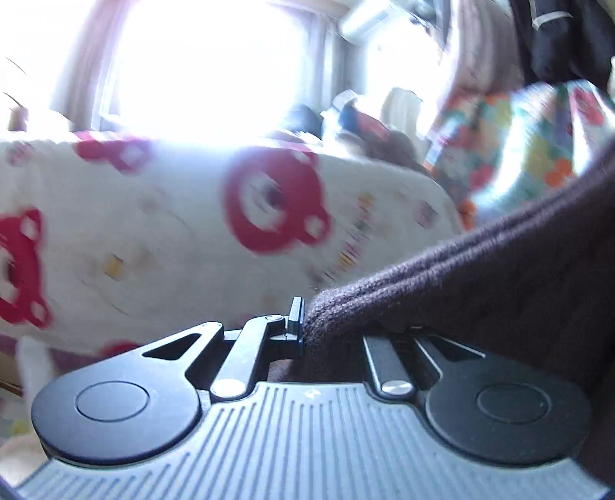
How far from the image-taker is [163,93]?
1637mm

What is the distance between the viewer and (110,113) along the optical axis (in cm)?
147.0

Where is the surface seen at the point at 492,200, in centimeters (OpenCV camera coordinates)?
(58.3, -14.0, 80.0)

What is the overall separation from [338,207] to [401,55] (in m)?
1.615

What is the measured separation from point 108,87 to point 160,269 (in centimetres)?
180.8

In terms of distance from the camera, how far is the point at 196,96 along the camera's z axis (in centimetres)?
175.2

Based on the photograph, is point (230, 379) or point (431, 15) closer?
point (230, 379)

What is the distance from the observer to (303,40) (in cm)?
196.3

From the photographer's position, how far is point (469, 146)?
93.8cm

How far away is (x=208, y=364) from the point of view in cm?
7.8

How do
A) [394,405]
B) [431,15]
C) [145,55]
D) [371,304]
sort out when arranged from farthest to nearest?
[145,55] > [431,15] > [371,304] > [394,405]

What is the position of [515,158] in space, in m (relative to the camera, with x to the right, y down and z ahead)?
(0.647, -0.273, 0.724)

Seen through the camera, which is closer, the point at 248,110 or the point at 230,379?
the point at 230,379

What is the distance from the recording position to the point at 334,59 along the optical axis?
6.623 ft

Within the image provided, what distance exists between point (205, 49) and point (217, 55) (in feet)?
0.393

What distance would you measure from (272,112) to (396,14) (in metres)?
1.212

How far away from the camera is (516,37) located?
66.8cm

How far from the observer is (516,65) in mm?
726

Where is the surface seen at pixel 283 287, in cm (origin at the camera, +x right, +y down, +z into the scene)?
(-5.8, 8.8, 56.4)

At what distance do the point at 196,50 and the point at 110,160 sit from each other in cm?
187.7

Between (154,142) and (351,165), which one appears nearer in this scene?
(154,142)

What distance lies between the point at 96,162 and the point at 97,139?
0.180 ft

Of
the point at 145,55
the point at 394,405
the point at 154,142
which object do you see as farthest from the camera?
the point at 145,55
